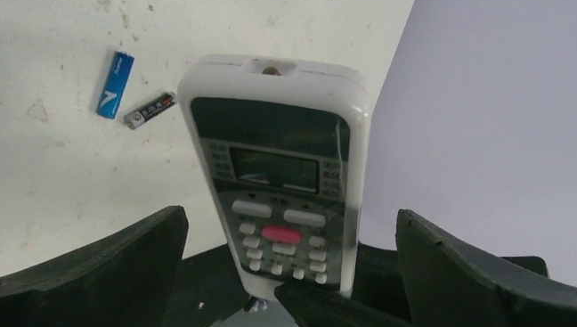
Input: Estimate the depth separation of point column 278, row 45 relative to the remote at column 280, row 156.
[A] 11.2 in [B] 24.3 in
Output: A
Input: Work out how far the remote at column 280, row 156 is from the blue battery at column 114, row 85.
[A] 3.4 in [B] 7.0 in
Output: B
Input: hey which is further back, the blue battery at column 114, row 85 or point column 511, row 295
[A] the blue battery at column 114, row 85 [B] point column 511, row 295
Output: A
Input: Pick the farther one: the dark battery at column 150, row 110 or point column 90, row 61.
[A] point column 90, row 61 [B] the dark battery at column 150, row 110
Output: B
